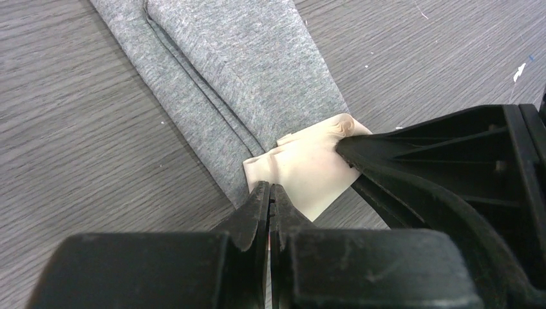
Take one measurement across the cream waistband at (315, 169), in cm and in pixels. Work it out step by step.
Real size: about 4.4 cm
Opposite edges: (292, 133), (334, 200)
Apparent size = sqrt((334 - 292)^2 + (200 - 133)^2) = 79 px
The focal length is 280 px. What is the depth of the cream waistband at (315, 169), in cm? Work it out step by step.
Distance from the camera = focal length * real size / apparent size = 280 * 4.4 / 79 = 15.6 cm
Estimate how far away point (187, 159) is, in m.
0.14
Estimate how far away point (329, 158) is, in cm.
15.3
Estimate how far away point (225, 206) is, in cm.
14.5
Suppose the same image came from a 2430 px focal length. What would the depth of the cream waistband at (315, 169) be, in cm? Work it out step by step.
Distance from the camera = focal length * real size / apparent size = 2430 * 4.4 / 79 = 135.3 cm
